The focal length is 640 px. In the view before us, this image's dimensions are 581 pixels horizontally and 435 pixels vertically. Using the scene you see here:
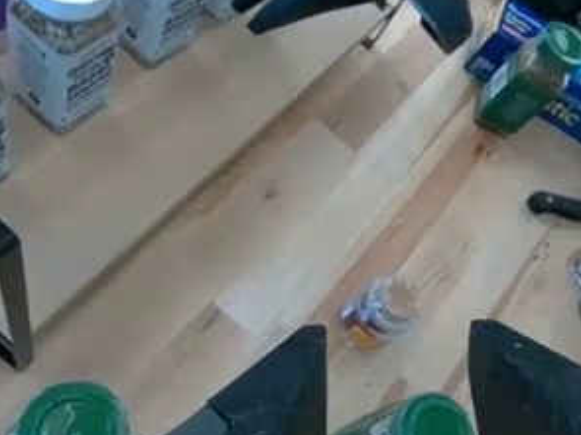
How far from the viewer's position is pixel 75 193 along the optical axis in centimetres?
38.2

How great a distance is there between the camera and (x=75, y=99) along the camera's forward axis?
14.68 inches

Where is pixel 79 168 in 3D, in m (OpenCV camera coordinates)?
(-0.125, -0.029, 0.390)

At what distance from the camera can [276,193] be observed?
18.92 inches

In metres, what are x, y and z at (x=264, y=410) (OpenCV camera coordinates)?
(-0.003, 0.022, 0.072)

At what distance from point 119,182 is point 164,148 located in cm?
3.8

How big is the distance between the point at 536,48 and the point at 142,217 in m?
0.349

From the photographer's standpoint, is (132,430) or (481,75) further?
(481,75)

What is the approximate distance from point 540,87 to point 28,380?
1.455 feet

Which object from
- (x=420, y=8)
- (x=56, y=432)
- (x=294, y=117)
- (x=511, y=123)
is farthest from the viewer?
(x=511, y=123)

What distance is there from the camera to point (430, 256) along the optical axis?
0.503m

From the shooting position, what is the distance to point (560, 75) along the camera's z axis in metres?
0.516

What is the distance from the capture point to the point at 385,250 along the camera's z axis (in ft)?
1.612

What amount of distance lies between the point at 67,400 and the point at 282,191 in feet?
0.817

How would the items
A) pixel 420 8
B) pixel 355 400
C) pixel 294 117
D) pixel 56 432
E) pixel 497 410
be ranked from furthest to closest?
1. pixel 294 117
2. pixel 355 400
3. pixel 420 8
4. pixel 56 432
5. pixel 497 410

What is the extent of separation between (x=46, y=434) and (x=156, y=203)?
166mm

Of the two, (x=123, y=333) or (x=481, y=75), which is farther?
(x=481, y=75)

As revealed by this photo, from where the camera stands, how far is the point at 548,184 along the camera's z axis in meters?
0.589

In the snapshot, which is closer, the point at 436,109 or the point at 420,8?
the point at 420,8

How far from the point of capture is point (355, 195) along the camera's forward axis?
505 mm

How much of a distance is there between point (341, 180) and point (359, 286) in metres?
0.089

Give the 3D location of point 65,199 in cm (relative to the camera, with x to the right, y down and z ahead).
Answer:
(-12.9, -1.0, 37.8)

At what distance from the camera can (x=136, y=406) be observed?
0.381m
